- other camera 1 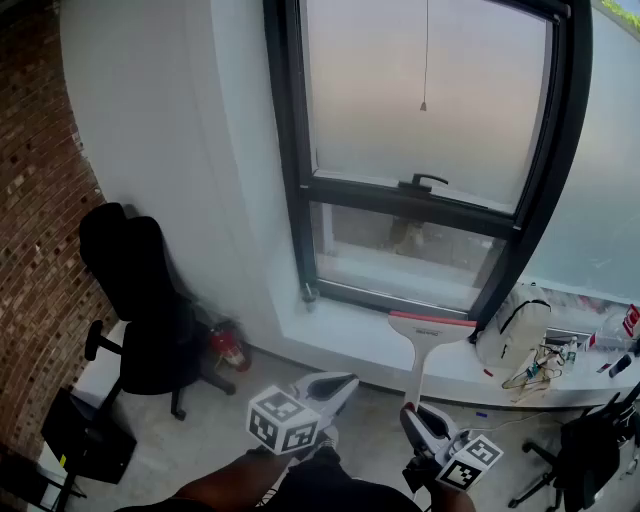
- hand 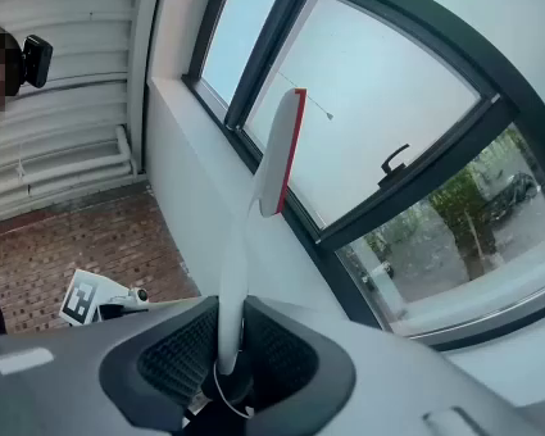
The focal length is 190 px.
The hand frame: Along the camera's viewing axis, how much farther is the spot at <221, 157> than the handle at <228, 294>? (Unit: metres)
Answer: 0.820 meters
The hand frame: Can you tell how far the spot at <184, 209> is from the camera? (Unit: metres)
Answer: 1.179 meters
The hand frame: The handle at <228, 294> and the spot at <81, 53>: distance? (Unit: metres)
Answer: 1.561 meters
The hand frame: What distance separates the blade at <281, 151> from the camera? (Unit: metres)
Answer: 0.114 meters
